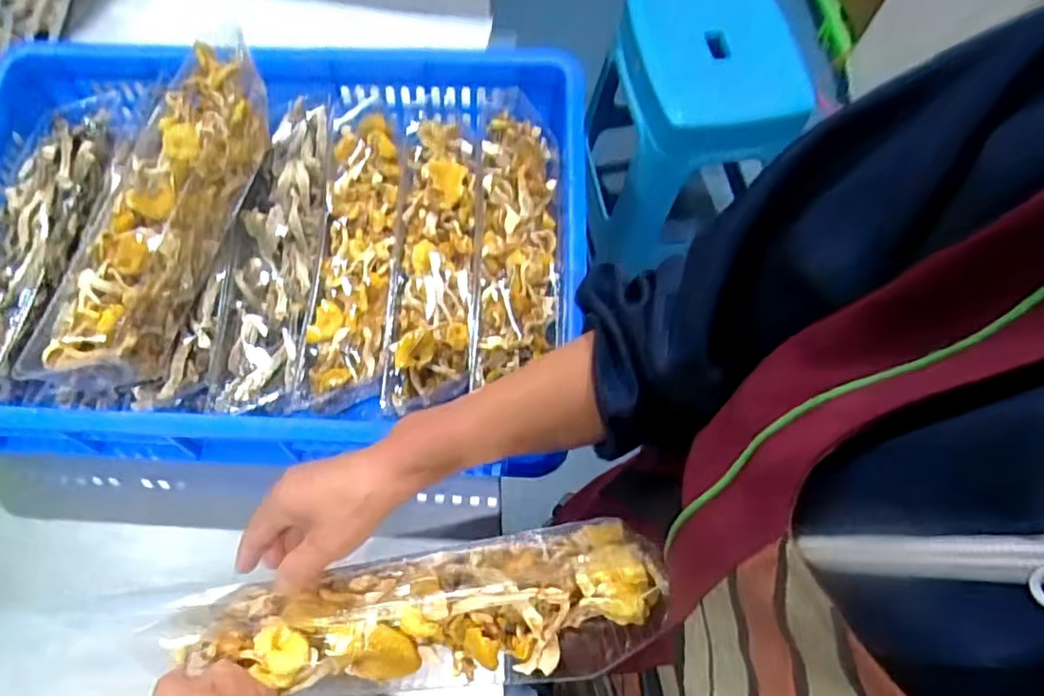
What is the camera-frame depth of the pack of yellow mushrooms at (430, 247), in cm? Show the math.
Opposite edges: (451, 119), (422, 408)
Real size across the line of sight ≈ 27.5 cm
Size in pixels = sqrt((451 - 422)^2 + (408 - 119)^2) = 290 px
Focal length ≈ 620 px
Distance from the camera = focal length * real size / size in pixels = 620 * 27.5 / 290 = 58.8 cm
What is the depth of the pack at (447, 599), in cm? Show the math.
Opposite edges: (173, 662), (665, 580)
Real size across the line of sight ≈ 31.5 cm
Size in pixels = sqrt((665 - 173)^2 + (662 - 580)^2) = 499 px
Distance from the camera = focal length * real size / size in pixels = 620 * 31.5 / 499 = 39.1 cm
